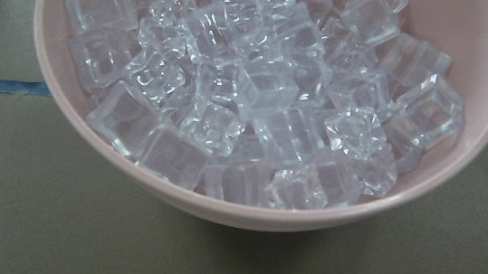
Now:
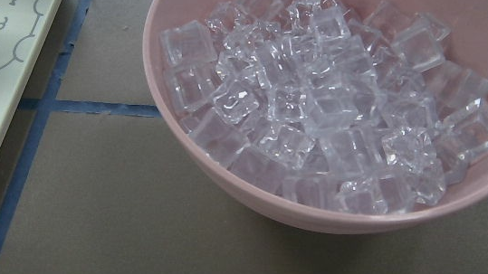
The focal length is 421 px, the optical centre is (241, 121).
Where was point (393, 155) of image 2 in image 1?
[338, 140]
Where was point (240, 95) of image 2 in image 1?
[159, 69]
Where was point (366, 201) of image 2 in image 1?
[298, 193]
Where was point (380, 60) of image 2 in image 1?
[331, 34]
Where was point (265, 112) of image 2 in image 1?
[193, 89]
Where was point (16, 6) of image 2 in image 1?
out of view
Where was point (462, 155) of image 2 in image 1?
[416, 140]
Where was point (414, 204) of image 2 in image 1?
[360, 196]
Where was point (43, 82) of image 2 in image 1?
out of view
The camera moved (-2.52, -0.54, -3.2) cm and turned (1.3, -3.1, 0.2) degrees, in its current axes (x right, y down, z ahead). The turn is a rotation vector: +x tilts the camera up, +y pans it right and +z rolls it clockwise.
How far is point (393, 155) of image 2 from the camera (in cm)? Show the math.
Match in image 1: (338, 140)
Lens distortion: small
Corrected for the turn = (338, 140) rotated by (-1.3, 3.1, -0.2) degrees = (363, 150)
Parallax in x = 363 − 393 = -30 px
Pixels from centre = 363 − 241 = 122 px
Depth = (focal length × move right − pixels from centre × move ahead) ÷ parallax = (421 × (-2.52) − 122 × (-3.2)) ÷ (-30) = (-1060.92 − (-390.4)) ÷ (-30) = -670.52 ÷ (-30) = 22.4 cm
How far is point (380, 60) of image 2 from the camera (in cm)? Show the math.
Match in image 1: (331, 34)
Lens distortion: small
Corrected for the turn = (331, 34) rotated by (-1.3, 3.1, -0.2) degrees = (354, 42)
Parallax in x = 354 − 380 = -26 px
Pixels from centre = 354 − 241 = 113 px
Depth = (focal length × move right − pixels from centre × move ahead) ÷ parallax = (421 × (-2.52) − 113 × (-3.2)) ÷ (-26) = (-1060.92 − (-361.6)) ÷ (-26) = -699.32 ÷ (-26) = 26.9 cm
